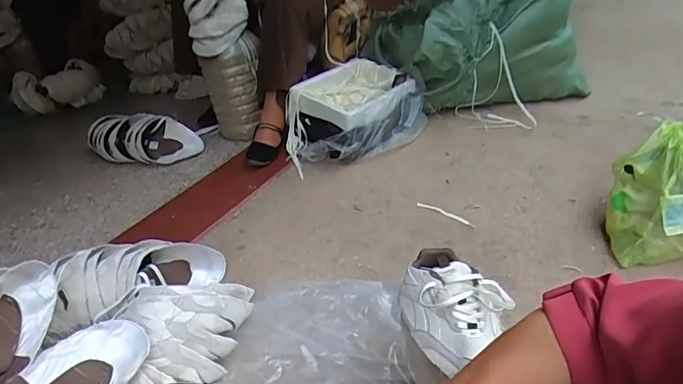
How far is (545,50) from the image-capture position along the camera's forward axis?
5.170 feet

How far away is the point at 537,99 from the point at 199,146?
115.3 cm

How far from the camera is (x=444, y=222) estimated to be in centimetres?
120.7

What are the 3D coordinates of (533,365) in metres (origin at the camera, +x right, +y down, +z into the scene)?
(0.137, 0.123, 0.343)

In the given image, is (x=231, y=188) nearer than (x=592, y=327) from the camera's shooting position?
No

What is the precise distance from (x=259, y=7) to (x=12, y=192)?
0.936 meters

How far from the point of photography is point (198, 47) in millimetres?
1387

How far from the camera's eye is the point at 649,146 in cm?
106.5

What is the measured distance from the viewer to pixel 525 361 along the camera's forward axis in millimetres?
345

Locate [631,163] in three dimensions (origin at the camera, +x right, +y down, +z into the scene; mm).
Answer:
(644, -64, 1071)

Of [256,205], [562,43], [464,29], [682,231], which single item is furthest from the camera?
[562,43]

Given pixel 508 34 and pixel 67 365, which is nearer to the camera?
pixel 67 365

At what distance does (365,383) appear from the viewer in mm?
836

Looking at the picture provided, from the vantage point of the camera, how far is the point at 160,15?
1898mm

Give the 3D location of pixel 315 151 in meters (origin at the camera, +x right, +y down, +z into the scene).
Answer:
(-0.074, -0.117, 1.383)

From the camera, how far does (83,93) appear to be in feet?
6.665

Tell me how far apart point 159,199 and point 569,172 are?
113.6cm

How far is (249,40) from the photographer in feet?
4.690

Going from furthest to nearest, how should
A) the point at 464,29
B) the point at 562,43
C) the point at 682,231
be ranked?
the point at 562,43 → the point at 464,29 → the point at 682,231

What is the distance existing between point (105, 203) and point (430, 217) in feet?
2.920

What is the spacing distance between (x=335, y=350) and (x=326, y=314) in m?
0.083

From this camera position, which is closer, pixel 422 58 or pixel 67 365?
pixel 67 365

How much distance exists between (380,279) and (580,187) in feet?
2.047
